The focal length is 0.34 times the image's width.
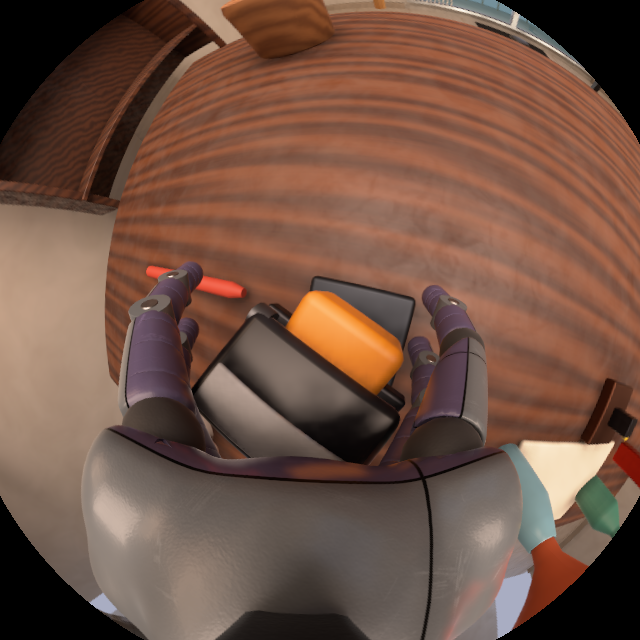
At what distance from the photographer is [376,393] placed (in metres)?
0.119

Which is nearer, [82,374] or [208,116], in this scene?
[208,116]

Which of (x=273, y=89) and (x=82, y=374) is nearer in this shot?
(x=273, y=89)

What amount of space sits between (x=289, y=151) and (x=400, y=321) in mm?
259

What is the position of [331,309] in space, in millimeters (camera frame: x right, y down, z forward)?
(6, -6, 120)

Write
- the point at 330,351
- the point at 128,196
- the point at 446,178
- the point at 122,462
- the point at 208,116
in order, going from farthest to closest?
1. the point at 128,196
2. the point at 208,116
3. the point at 446,178
4. the point at 330,351
5. the point at 122,462

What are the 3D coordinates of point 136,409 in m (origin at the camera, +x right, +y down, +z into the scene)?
(-0.042, 0.020, 0.035)

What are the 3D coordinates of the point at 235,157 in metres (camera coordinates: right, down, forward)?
(-0.131, -0.252, 0.259)

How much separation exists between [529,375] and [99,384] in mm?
1729

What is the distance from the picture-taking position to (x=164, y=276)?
0.104 meters

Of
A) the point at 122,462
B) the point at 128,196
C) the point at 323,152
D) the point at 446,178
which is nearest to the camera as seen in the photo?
the point at 122,462

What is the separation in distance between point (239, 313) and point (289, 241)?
114 mm

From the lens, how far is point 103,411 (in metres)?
0.819

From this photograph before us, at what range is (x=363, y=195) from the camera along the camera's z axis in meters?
0.216

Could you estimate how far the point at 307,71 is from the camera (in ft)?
0.675

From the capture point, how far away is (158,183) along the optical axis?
32.2 centimetres

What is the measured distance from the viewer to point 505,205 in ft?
0.542

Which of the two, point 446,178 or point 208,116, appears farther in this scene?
point 208,116

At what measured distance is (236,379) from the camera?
0.362ft

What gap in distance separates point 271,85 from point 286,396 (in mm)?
484

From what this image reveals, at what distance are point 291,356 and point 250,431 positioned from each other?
0.047m

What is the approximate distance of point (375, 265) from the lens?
22.1 cm

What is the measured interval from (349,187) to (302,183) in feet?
0.195
